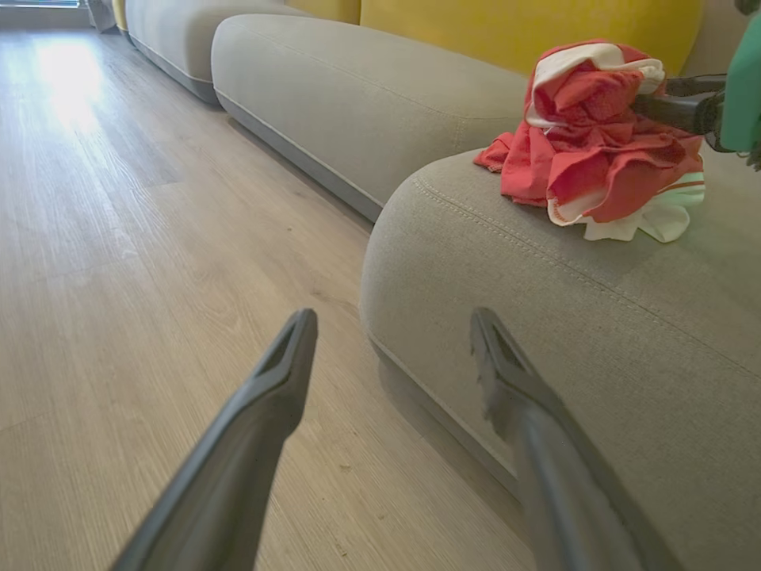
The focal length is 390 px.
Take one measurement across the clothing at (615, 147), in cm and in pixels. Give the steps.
True size ≈ 17.9 cm
Endpoints: (526, 98), (701, 194)
Size in the image = sqrt((701 - 526)^2 + (194 - 98)^2) = 200 px
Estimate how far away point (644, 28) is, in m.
0.906
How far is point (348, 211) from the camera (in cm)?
103.1
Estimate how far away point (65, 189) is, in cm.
93.2
